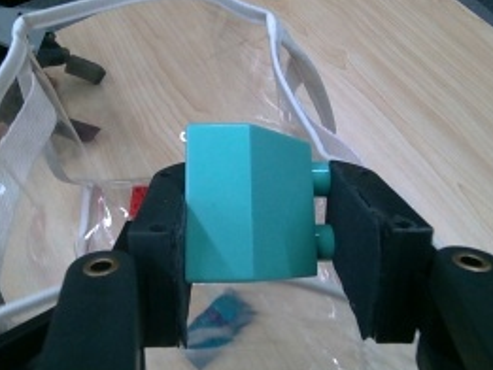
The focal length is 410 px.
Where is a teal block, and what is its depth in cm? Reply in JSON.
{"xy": [250, 202], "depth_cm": 8.5}
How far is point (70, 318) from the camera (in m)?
0.056
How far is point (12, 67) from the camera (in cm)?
22.7
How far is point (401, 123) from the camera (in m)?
0.423
